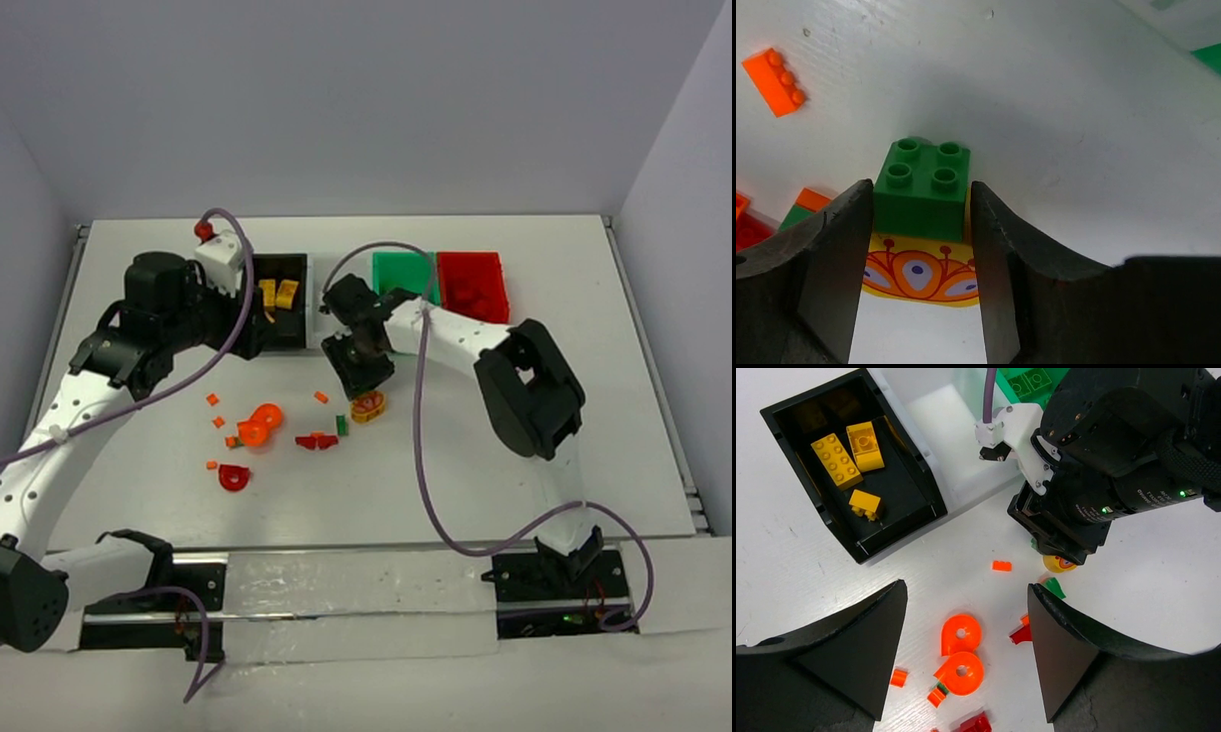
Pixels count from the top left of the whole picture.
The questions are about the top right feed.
For the small orange brick seen at x=773, y=81, the width is 14 mm.
Taking its longest dimension, the small orange brick seen at x=773, y=81 measures about 24 mm.
Measured from the camera, the small orange brick seen at x=773, y=81 is 144 mm away.
